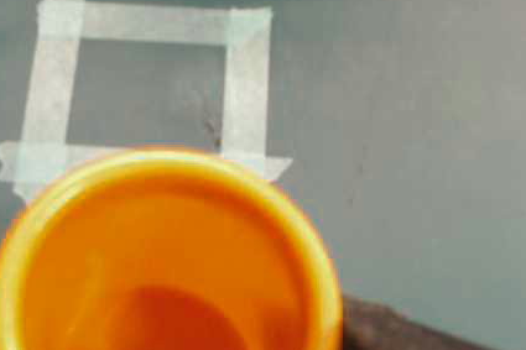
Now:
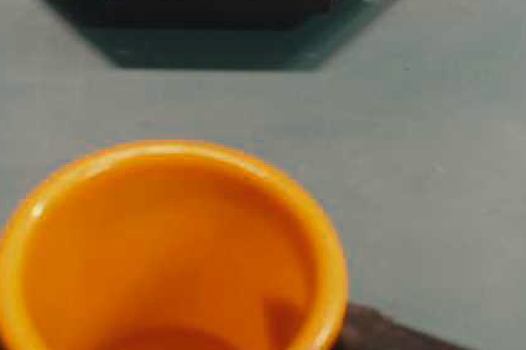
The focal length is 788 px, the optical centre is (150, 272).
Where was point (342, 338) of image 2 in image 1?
on the gripper
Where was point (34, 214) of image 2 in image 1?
moved
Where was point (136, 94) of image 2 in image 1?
out of view
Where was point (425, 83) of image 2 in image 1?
out of view
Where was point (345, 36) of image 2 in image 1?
out of view
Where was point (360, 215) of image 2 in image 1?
out of view
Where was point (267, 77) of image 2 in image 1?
out of view
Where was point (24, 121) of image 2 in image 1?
out of view
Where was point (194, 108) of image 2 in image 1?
out of view
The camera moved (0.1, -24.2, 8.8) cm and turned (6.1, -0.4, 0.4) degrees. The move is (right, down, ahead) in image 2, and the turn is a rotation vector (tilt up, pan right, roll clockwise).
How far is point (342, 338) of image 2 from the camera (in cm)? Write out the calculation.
In image 1: it moves with the camera, so can't triangulate
Estimated depth ≈ 11.7 cm
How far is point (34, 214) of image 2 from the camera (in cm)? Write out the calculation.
In image 1: it moved, so can't triangulate
Estimated depth ≈ 13.1 cm
